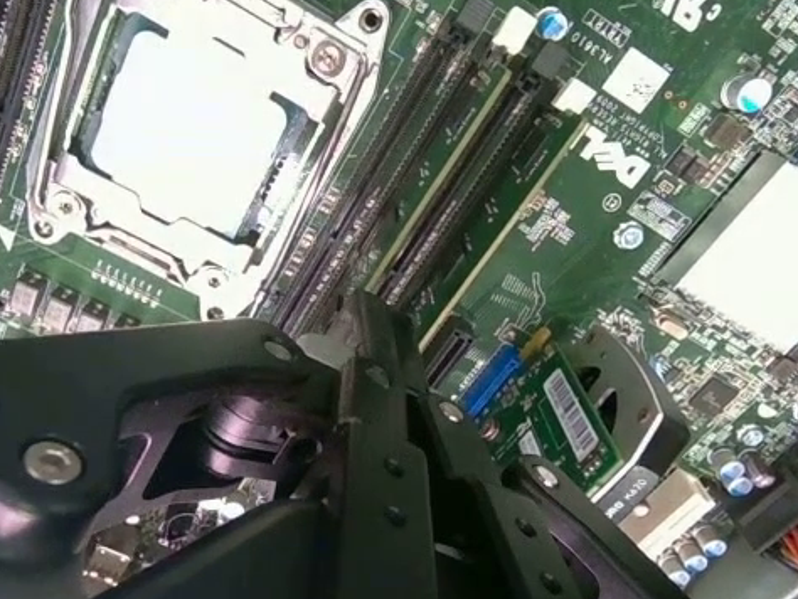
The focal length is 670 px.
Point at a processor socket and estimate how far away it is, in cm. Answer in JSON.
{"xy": [212, 101], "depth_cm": 17.1}
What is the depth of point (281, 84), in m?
0.169
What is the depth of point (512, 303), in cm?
20.4
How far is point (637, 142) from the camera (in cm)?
17.8
